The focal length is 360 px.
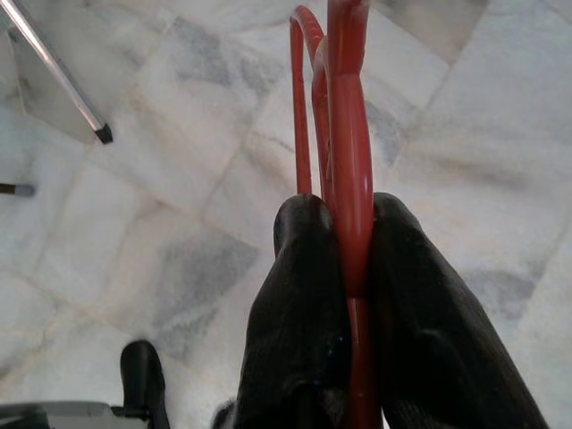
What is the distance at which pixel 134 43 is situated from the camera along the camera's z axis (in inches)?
30.45

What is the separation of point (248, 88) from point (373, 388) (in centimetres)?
73.7

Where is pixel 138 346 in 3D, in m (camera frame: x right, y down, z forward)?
(-0.271, 0.246, 0.654)

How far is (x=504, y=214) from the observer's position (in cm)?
68.3

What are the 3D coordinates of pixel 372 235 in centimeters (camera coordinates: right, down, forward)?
(1.8, 0.5, 7.6)

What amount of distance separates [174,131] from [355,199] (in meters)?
0.717

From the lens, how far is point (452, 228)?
0.682 meters

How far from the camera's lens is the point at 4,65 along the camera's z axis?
780 millimetres

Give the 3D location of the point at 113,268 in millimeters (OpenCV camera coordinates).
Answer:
(-333, 111, 690)

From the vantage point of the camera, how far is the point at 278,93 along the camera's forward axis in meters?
0.736

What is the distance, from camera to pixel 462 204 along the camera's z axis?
0.688 meters

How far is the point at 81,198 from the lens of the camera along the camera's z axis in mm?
716

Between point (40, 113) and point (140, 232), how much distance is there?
344mm

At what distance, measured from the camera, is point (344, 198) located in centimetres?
7.6

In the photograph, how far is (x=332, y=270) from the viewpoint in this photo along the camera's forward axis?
2.49 inches

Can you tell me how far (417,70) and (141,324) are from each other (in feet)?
2.410

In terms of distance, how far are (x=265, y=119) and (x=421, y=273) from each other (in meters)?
0.696

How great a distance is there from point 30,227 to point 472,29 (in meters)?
0.982
